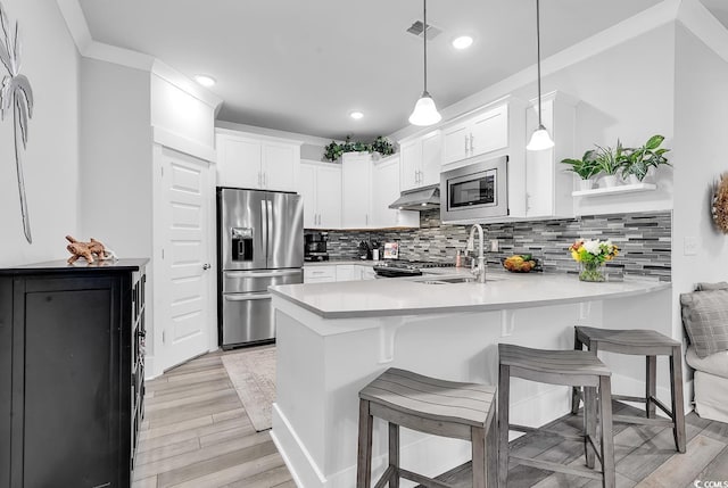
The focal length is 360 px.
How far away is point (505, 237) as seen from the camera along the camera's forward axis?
352 centimetres

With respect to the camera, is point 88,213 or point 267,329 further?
point 267,329

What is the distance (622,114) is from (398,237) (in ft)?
9.94

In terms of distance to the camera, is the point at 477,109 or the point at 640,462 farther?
the point at 477,109

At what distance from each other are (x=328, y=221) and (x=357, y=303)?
3.64 metres

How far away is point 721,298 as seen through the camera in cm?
239

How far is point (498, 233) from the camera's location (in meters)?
3.59

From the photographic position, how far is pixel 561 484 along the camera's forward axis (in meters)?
1.70

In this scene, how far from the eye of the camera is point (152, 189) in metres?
3.11

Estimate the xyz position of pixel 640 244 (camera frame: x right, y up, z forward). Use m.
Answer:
(1.92, 0.00, 2.50)

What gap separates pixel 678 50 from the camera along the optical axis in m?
2.38

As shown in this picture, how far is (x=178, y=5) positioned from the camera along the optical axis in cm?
239

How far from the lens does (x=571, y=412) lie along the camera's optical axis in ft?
7.81

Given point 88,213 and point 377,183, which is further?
point 377,183

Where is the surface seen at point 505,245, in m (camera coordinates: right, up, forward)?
(1.38, -0.01, 3.51)

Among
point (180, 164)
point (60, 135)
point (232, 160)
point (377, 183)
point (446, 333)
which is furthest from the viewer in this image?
point (377, 183)

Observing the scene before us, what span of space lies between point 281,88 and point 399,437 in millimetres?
3287

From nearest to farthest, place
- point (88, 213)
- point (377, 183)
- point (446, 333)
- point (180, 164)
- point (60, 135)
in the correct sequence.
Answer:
point (446, 333)
point (60, 135)
point (88, 213)
point (180, 164)
point (377, 183)

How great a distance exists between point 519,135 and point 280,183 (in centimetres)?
271

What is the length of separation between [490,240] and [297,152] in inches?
99.9

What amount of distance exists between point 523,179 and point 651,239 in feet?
3.19

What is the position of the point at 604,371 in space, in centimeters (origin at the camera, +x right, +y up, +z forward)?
(101, -53, 152)

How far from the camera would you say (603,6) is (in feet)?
7.95
